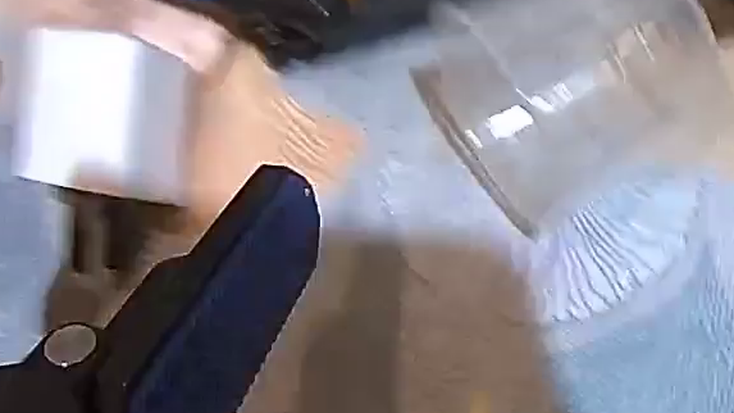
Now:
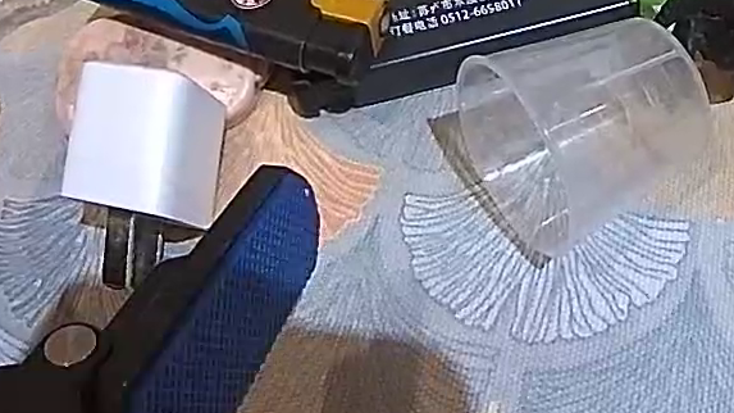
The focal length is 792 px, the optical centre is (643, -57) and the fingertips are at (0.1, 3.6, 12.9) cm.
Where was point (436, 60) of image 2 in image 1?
[418, 7]
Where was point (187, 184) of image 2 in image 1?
[154, 153]
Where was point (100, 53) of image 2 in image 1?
[67, 14]
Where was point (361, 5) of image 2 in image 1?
out of view
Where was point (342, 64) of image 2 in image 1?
[316, 19]
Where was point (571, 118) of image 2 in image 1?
[568, 76]
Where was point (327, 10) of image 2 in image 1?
out of view
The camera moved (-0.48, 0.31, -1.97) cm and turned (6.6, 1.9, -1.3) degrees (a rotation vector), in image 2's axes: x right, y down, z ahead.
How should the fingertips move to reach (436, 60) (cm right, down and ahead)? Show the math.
In image 1: (418, 7)
Lens distortion: small
Corrected for the turn = (418, 7) rotated by (-6.6, -1.9, 1.3) degrees = (383, 96)
Shift in x = 383 - 436 = -53 px
Pixels from centre = 383 - 643 = -260 px
Depth = (focal length * move right - pixels from centre * move ahead) / shift = (792 * (-0.48) - (-260) * (-1.97)) / (-53) = (-380.16 - 512.2) / (-53) = -892.36 / (-53) = 16.8 cm
Right of the camera: about -4.5 cm
Down from the camera: about 2.6 cm
Offset = (right, down, depth) - fingertips = (-4.5, 2.6, 16.8) - (0.1, 3.6, 12.9) = (-4.6, -1.0, 3.9) cm
Between the fingers? no
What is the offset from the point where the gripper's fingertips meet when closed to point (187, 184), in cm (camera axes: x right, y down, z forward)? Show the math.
In image 1: (154, 153)
Lens distortion: too large to triangulate
Estimated depth: about 12.6 cm
Right of the camera: about -8.6 cm
Down from the camera: about 4.5 cm
Offset = (right, down, depth) - fingertips = (-8.6, 4.5, 12.6) - (0.1, 3.6, 12.9) = (-8.7, 0.9, -0.3) cm
Between the fingers? no
